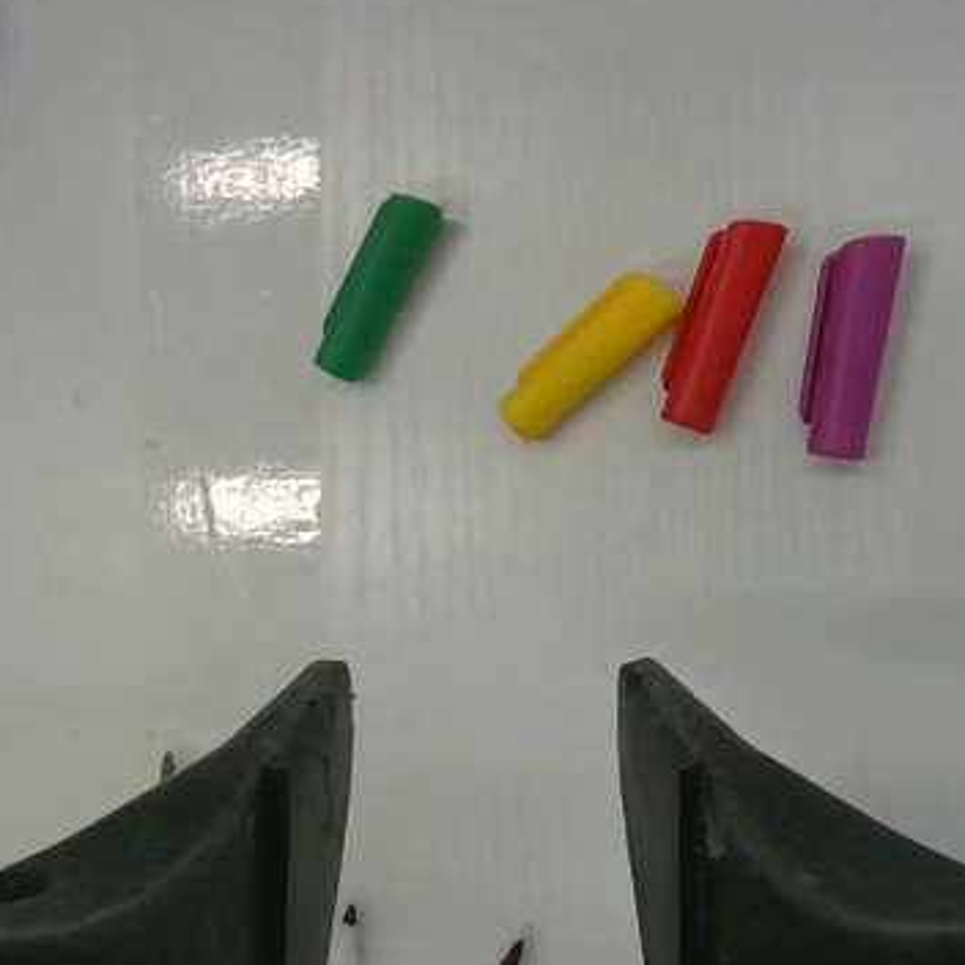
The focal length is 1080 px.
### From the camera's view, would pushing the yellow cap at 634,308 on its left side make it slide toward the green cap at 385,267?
no

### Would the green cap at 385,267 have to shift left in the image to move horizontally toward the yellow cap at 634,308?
no

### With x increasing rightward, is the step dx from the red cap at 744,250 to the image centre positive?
no

